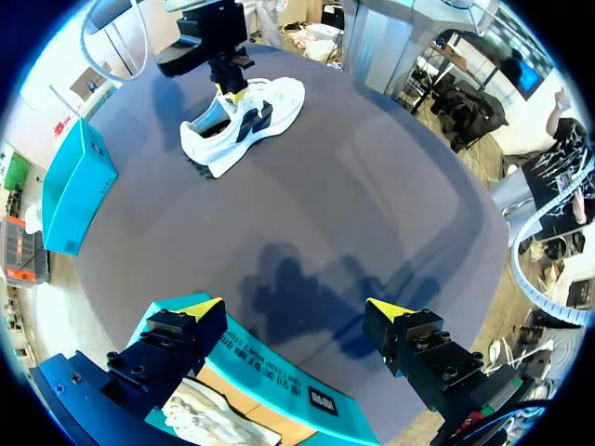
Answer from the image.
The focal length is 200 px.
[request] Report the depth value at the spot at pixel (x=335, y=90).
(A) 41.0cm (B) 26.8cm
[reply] (A)
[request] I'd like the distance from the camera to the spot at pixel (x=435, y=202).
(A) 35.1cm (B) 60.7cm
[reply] (A)
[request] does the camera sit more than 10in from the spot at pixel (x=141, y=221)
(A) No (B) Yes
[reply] (B)
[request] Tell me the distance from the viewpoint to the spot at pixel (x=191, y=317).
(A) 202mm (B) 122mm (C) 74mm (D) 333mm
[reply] (C)
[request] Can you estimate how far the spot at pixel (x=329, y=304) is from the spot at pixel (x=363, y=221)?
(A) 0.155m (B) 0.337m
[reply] (A)
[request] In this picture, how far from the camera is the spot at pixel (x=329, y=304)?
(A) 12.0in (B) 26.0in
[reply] (A)
